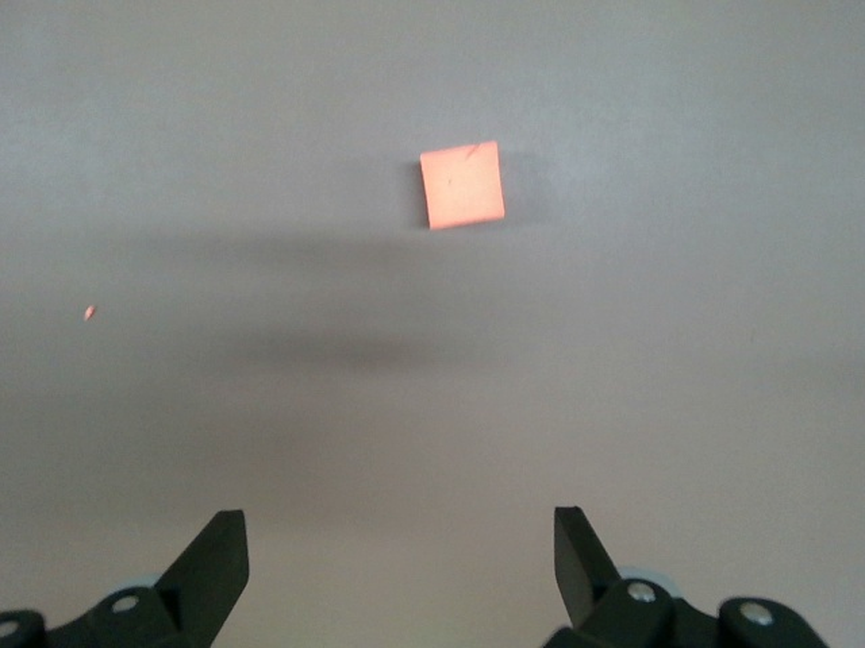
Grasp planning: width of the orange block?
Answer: My estimate is 0.06 m.
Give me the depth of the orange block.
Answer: The orange block sits about 0.43 m away.
